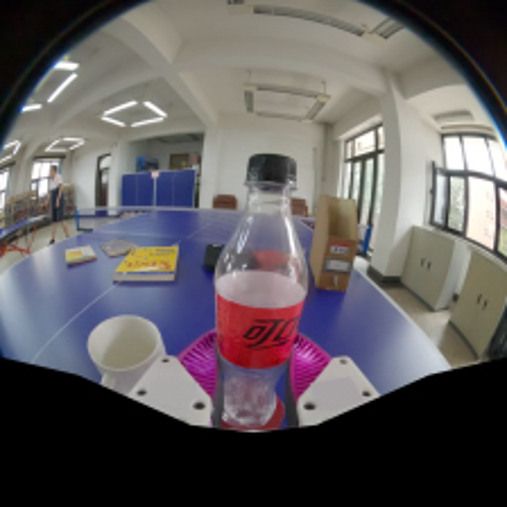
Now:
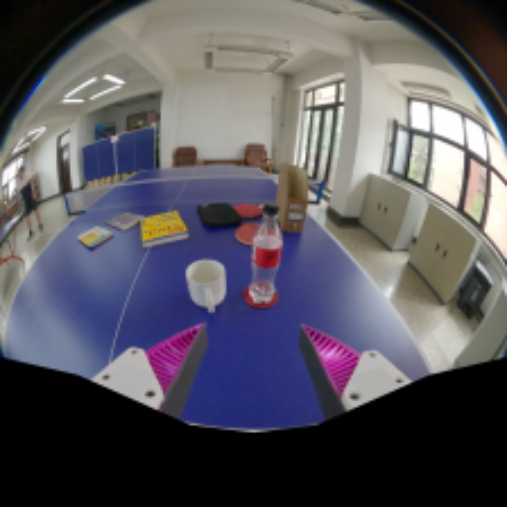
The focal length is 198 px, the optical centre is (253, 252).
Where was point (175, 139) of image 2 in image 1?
[216, 185]
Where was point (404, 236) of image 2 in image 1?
[446, 293]
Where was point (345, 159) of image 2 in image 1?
[387, 211]
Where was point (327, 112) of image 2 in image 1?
[367, 162]
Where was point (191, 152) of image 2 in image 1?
[231, 201]
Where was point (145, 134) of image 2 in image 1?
[186, 175]
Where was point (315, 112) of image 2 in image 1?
[356, 163]
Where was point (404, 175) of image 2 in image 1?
[444, 224]
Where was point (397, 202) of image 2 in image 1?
[441, 254]
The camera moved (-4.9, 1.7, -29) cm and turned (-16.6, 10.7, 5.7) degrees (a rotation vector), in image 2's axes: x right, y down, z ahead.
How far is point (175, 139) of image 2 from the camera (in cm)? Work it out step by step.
Match in image 1: (216, 185)
Lens distortion: too large to triangulate
Estimated depth ≈ 506.9 cm
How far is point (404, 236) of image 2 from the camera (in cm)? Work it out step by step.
Match in image 1: (446, 293)
Lens distortion: too large to triangulate
Estimated depth ≈ 224.7 cm
